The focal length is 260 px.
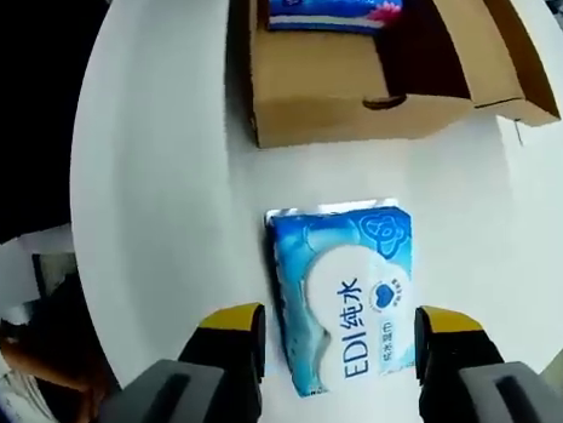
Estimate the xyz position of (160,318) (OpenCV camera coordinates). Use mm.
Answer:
(-121, 102, 212)

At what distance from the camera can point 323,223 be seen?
17.1cm

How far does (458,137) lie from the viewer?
0.726ft

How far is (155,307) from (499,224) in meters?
0.383

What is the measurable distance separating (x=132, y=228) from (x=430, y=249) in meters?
0.288

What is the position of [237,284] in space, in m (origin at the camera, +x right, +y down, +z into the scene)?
(-0.039, 0.063, 0.214)

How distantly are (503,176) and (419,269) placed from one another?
167mm

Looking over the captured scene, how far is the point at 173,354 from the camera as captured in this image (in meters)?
0.211

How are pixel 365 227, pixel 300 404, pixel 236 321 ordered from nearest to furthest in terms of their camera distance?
pixel 236 321 → pixel 365 227 → pixel 300 404

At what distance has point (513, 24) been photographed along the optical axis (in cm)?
14.6

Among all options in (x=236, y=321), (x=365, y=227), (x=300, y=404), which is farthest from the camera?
(x=300, y=404)

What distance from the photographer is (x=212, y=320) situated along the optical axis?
0.304 feet

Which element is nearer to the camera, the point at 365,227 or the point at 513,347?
the point at 365,227

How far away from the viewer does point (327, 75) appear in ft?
0.720

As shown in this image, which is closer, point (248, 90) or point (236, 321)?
point (236, 321)

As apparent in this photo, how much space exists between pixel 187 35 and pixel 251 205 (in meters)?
0.205

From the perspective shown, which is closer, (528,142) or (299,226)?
(299,226)

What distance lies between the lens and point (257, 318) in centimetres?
9.6

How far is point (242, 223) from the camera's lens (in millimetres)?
216

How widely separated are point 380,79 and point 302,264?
0.197 meters

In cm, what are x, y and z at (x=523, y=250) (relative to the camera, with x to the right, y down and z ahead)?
(31.1, 6.0, 21.9)

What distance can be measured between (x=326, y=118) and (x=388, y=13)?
151 millimetres

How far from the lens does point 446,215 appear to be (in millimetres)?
218
